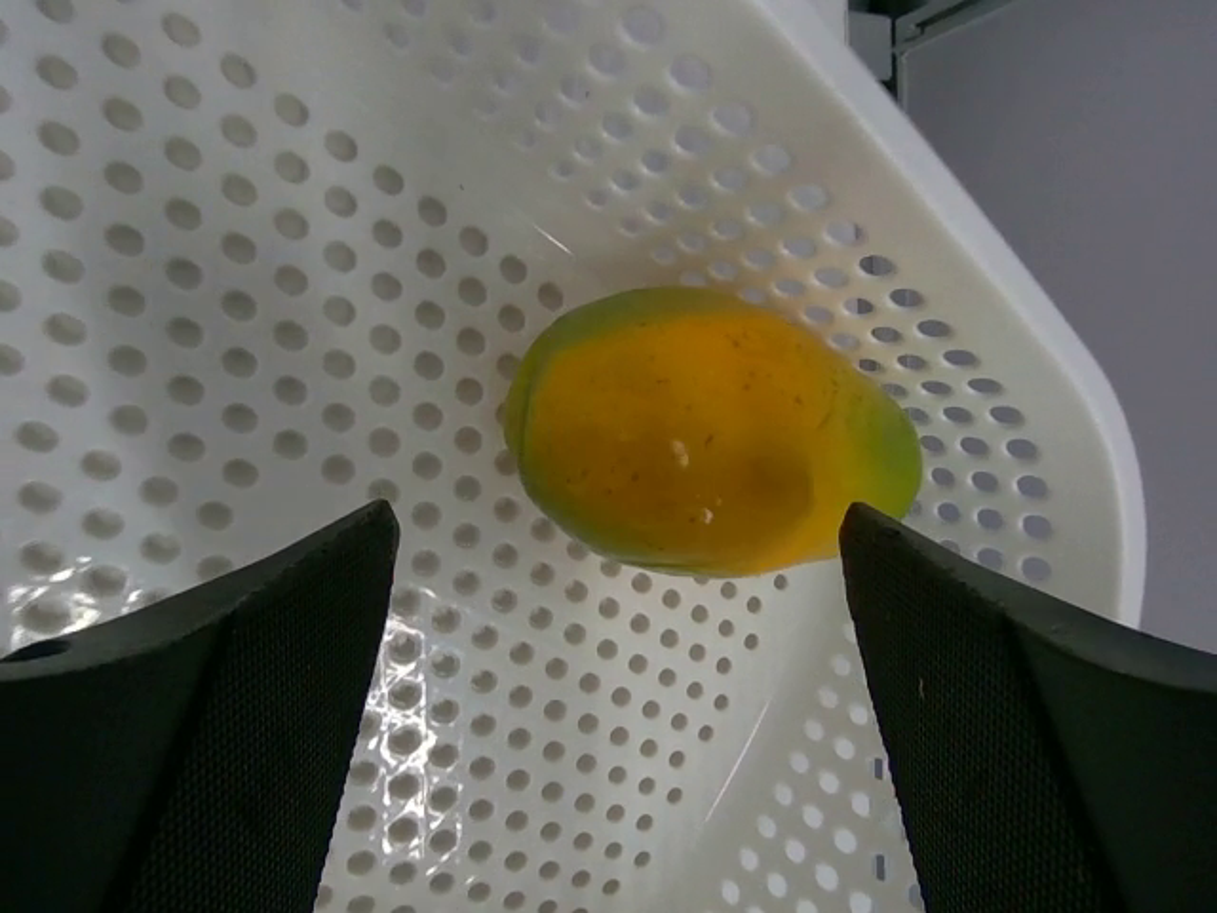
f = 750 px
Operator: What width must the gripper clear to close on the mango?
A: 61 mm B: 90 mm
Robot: A
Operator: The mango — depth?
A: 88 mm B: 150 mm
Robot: B
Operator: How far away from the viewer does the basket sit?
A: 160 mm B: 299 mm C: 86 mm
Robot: A
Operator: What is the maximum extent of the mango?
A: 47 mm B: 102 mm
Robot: B
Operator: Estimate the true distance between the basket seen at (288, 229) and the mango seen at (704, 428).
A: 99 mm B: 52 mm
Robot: A
